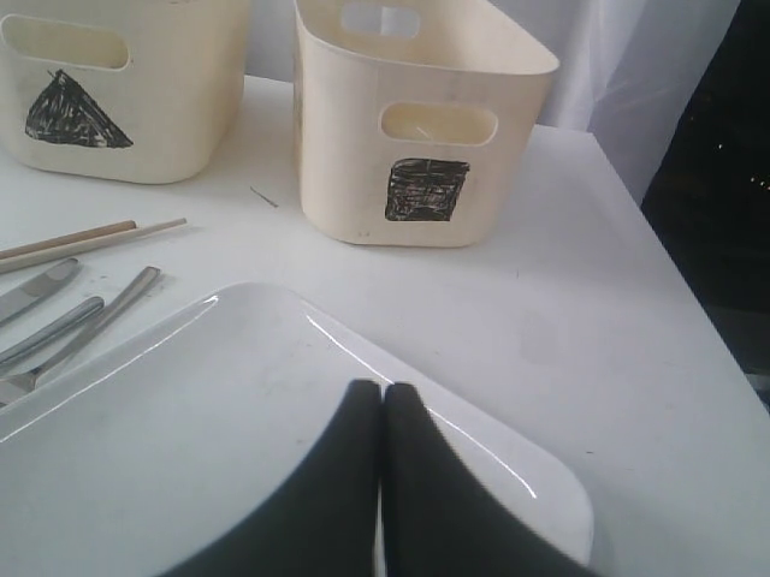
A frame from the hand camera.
Q: Please estimate how far the white plate at (182, 420) lies ahead of the gripper tips along its pointing axis.
A: approximately 5.6 inches
Q: Estimate depth: the triangle bin at (144, 107).
A: approximately 15.6 inches
Q: Align with the white plate at (182, 420): left or right?
A: left
